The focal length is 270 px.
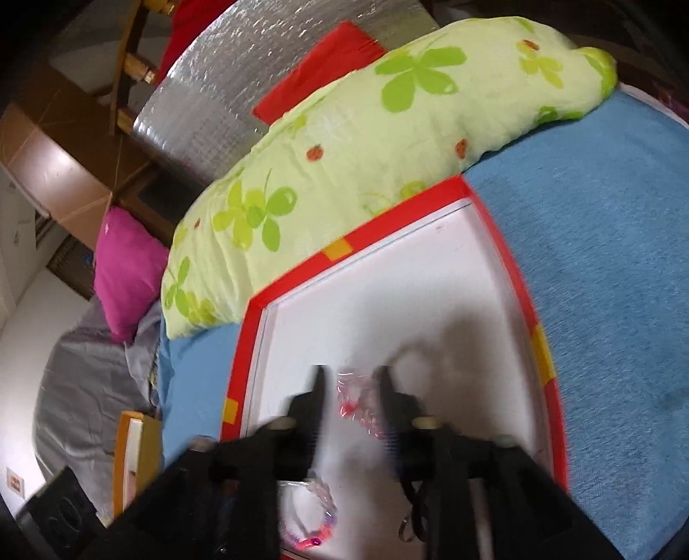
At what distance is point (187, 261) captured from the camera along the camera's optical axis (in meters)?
0.355

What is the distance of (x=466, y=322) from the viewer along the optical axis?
0.483ft

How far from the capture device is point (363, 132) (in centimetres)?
20.8

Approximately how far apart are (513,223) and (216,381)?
1.310 feet

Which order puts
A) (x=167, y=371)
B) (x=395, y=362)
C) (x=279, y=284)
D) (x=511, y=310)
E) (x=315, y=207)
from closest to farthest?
(x=511, y=310) → (x=395, y=362) → (x=315, y=207) → (x=279, y=284) → (x=167, y=371)

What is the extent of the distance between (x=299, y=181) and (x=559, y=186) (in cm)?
24.6

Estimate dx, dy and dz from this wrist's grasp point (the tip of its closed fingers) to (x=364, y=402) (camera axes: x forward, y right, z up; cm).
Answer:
(3.1, 0.9, -2.7)

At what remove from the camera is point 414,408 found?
91mm

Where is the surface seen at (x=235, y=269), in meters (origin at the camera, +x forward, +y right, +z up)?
(0.324, -0.150, 0.045)

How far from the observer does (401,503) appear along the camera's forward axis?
0.376ft

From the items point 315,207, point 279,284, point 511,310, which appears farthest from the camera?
point 279,284

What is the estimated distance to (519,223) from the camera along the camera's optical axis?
15.7 centimetres

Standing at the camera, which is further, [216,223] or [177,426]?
[177,426]

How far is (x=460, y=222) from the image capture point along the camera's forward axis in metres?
0.183

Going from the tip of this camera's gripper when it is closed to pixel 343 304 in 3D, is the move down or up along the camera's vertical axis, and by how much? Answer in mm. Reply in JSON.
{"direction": "up", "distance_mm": 35}

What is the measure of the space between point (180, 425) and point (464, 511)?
0.487 metres

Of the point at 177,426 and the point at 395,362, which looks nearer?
the point at 395,362

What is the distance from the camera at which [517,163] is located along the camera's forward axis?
17.9 cm

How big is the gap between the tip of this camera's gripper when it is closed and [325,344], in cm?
9.1

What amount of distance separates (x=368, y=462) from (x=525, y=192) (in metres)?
0.228

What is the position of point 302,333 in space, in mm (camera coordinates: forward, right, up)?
(246, -44, -28)

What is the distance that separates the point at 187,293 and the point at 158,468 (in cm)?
41.1

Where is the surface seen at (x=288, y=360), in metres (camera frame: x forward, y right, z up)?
(0.241, -0.057, -0.053)

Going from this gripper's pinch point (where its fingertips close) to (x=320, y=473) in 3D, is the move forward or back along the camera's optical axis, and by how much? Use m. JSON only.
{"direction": "forward", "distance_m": 0.029}

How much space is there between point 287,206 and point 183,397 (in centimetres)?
39.8

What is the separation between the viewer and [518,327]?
124 mm

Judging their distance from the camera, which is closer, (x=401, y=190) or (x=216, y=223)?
(x=401, y=190)
